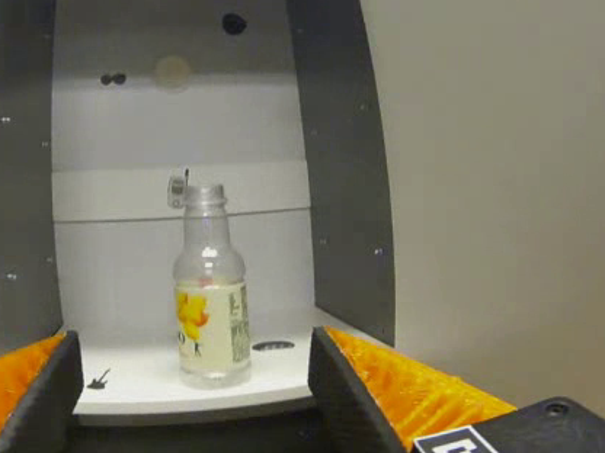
camera range to the surface at x=198, y=379 (cm): 36.5
camera range gap the surface at x=54, y=280 over the surface at x=512, y=23 (cm): 29.3
distance camera to the surface at x=421, y=325 (cm): 35.9
